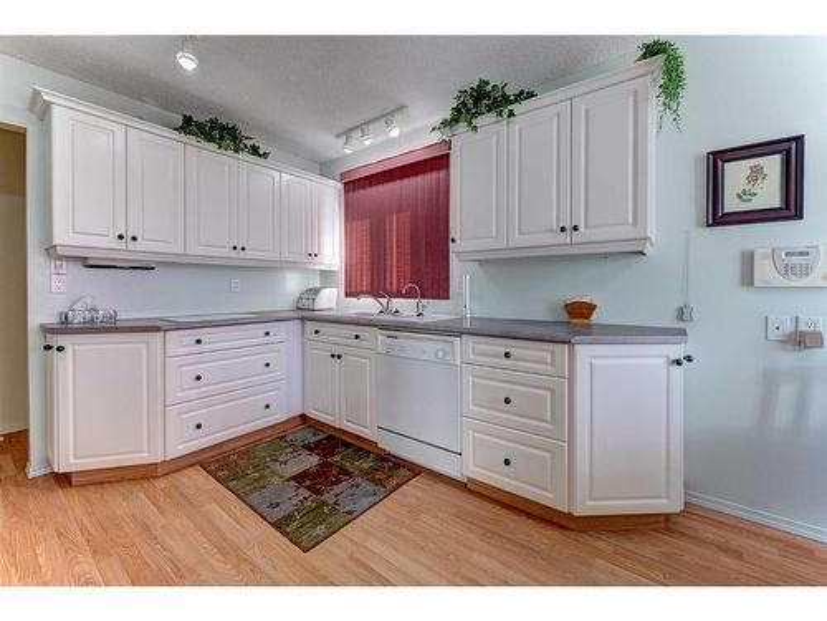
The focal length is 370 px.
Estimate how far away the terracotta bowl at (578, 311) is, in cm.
218.9
